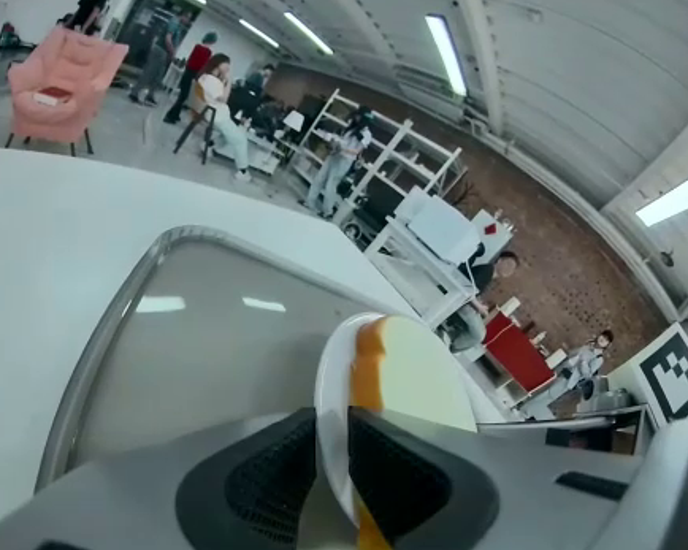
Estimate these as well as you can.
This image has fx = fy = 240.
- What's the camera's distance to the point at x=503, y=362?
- 2.649 metres.
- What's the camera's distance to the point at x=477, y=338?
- 2.266 metres.
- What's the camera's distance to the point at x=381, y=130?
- 3.936 metres.
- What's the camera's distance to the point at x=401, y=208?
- 1.667 metres.
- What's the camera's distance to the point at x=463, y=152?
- 3.510 metres.
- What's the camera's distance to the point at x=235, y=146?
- 2.459 metres.
